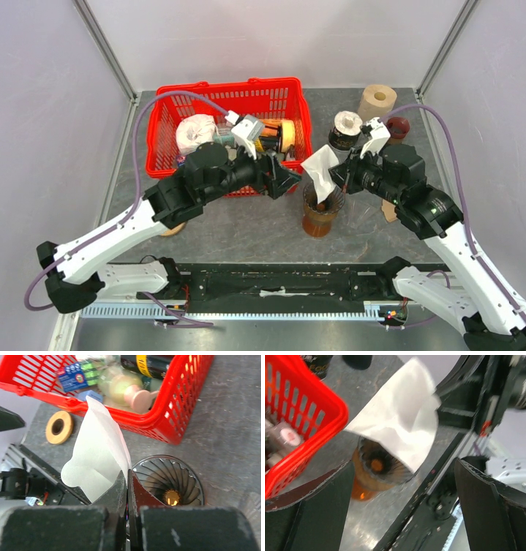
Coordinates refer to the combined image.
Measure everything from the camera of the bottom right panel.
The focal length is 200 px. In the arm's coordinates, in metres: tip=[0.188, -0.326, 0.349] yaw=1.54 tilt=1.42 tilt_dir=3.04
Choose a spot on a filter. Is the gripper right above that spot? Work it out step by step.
Filter: pixel (399, 423)
Going straight down, the gripper lands at: (334, 522)
Gap right in the picture ≈ 0.020 m
Gap up in the picture ≈ 0.078 m
Picture right, in the arm's axes = (cos(yaw), sin(yaw)) = (cos(1.54), sin(1.54)) = (0.031, 1.000)
Picture up, in the arm's axes = (-sin(yaw), cos(yaw)) = (-1.000, 0.031)
Move = gap right × picture right + gap up × picture up = 0.020 × (0.031, 1.000) + 0.078 × (-1.000, 0.031) = (-0.077, 0.022) m
Goal = tip + move = (0.188, -0.326) + (-0.077, 0.022) = (0.111, -0.304) m
Length of the move = √((-0.077)² + 0.022²) = 0.080 m
Lined up (within 0.02 m)? 0.080 ≥ 0.02, so no
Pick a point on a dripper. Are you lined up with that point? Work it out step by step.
Dripper: pixel (381, 463)
Going straight down, the gripper lands at: (334, 522)
Gap right in the picture ≈ 0.052 m
Gap up in the picture ≈ 0.097 m
Picture right, in the arm's axes = (cos(yaw), sin(yaw)) = (cos(1.54), sin(1.54)) = (0.031, 1.000)
Picture up, in the arm's axes = (-sin(yaw), cos(yaw)) = (-1.000, 0.031)
Move = gap right × picture right + gap up × picture up = 0.052 × (0.031, 1.000) + 0.097 × (-1.000, 0.031) = (-0.095, 0.055) m
Goal = tip + move = (0.188, -0.326) + (-0.095, 0.055) = (0.093, -0.271) m
Length of the move = √((-0.095)² + 0.055²) = 0.110 m
Lined up (within 0.02 m)? 0.110 ≥ 0.02, so no
